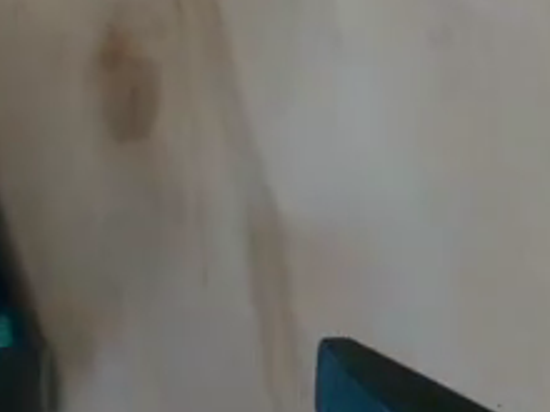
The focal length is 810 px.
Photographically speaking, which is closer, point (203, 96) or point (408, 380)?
point (408, 380)

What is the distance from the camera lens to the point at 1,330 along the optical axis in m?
0.20

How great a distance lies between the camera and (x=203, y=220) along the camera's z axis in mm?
220

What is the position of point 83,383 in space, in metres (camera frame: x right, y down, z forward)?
(-0.052, 0.048, 0.213)

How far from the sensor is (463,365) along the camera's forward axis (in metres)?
0.20

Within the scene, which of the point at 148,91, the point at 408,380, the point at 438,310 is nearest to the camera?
the point at 408,380

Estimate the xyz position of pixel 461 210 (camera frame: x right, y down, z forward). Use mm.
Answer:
(44, 2, 213)

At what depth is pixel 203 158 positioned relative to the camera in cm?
22.5

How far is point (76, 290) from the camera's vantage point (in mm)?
220

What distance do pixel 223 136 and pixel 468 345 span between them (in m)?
0.08

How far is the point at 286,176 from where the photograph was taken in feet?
0.72

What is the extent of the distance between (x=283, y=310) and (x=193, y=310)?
0.077 ft

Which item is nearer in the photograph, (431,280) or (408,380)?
(408,380)

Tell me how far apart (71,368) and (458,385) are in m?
0.10

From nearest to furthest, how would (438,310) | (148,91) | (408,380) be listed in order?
(408,380), (438,310), (148,91)

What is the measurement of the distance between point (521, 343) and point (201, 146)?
0.09 metres

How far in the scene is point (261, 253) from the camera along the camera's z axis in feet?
0.71

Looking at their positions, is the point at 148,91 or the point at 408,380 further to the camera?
the point at 148,91

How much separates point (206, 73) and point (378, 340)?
86mm

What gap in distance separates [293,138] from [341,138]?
0.040 ft

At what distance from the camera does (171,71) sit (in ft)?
0.76

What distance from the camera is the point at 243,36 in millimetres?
232

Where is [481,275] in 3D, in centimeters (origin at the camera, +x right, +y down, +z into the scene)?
(4.8, 1.7, 20.9)
